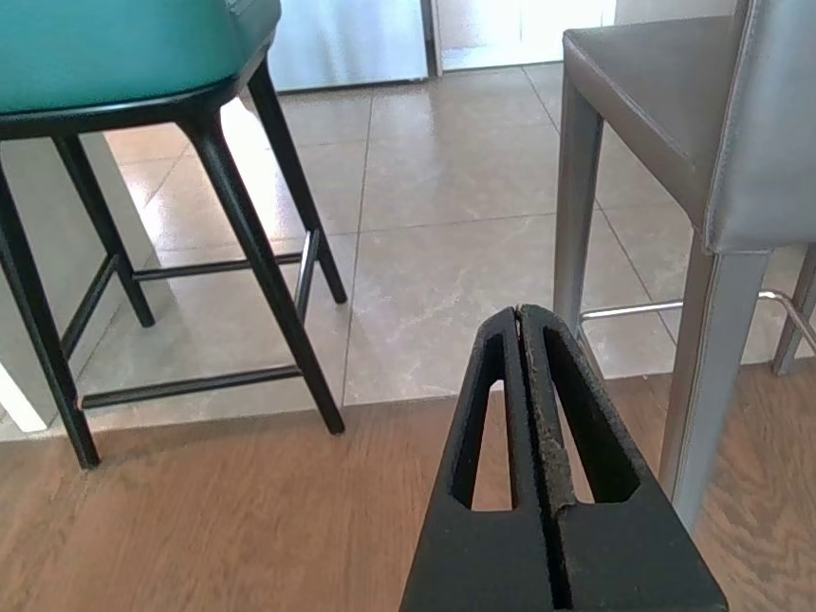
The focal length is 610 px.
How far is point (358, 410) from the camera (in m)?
1.048
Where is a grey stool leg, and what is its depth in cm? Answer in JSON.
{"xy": [722, 273], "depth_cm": 41.0}
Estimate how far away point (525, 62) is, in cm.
244.7
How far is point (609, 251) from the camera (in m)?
1.384
